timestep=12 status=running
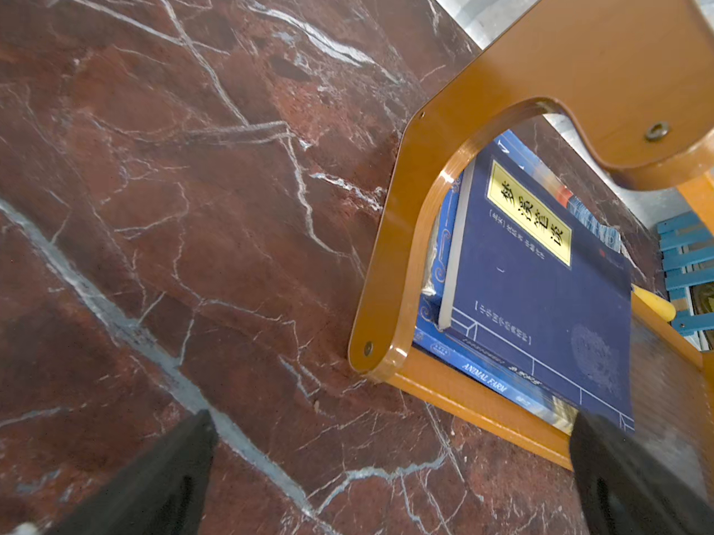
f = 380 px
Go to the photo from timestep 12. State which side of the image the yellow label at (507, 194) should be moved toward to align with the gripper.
left

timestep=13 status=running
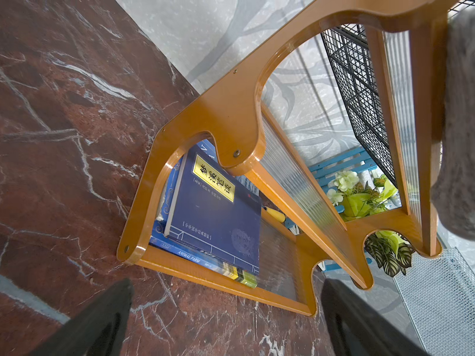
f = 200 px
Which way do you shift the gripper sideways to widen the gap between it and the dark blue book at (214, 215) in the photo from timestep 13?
right

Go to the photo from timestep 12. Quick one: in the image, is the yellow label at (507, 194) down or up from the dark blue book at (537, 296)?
up

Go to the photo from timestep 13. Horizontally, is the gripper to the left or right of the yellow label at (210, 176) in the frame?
right

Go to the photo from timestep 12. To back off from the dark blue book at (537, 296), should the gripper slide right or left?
left

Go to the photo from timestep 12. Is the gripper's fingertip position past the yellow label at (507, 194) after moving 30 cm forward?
yes

